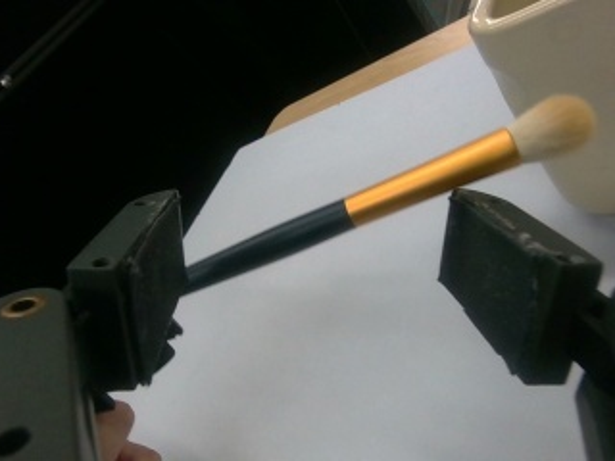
Pixel column 500, row 256 is at a depth of 8.3 centimeters.
Of the two, pixel column 606, row 363 and pixel column 379, row 75, the one nearest the camera is pixel column 606, row 363.
The camera is separated from pixel column 414, row 402 by 20.0 centimeters.
The Euclidean distance from pixel column 120, row 283 to pixel column 391, row 246 measures 22.2 centimeters.
The distance from the camera to pixel column 120, row 283 comes out to 7.2 centimeters.
The estimated depth of pixel column 49, row 48 from the camera is 103.2 centimeters.
